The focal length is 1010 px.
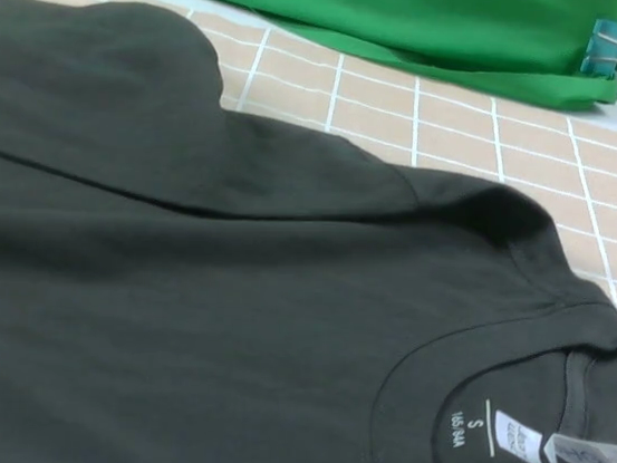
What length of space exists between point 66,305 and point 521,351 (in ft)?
0.589

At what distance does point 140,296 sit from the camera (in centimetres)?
37.6

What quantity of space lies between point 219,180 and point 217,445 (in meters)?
0.162

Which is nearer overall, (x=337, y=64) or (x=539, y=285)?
(x=539, y=285)

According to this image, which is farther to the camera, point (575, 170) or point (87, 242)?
point (575, 170)

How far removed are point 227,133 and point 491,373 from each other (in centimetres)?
17.7

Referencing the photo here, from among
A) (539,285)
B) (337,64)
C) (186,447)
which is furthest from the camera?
(337,64)

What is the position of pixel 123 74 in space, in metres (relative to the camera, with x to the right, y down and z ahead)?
(-0.091, -0.077, 0.504)

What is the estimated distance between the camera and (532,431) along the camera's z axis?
36.3cm

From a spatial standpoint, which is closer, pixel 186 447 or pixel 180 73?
pixel 186 447

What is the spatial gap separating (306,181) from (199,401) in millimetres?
161

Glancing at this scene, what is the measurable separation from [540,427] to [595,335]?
2.82 inches

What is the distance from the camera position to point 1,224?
37.5cm

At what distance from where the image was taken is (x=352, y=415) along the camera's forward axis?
348 millimetres

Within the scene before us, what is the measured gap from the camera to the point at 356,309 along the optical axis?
40.6 cm

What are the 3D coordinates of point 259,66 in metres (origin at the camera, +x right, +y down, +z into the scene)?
(-0.028, -0.093, 0.579)

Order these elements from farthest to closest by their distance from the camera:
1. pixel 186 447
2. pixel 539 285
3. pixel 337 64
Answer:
pixel 337 64, pixel 539 285, pixel 186 447

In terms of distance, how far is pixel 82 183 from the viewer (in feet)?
1.415

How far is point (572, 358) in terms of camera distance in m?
0.409

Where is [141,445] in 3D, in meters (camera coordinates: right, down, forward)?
(-0.052, 0.067, 0.310)

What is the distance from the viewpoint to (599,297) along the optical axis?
44.8cm

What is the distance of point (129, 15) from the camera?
1.801 ft

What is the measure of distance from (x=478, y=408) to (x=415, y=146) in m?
0.203
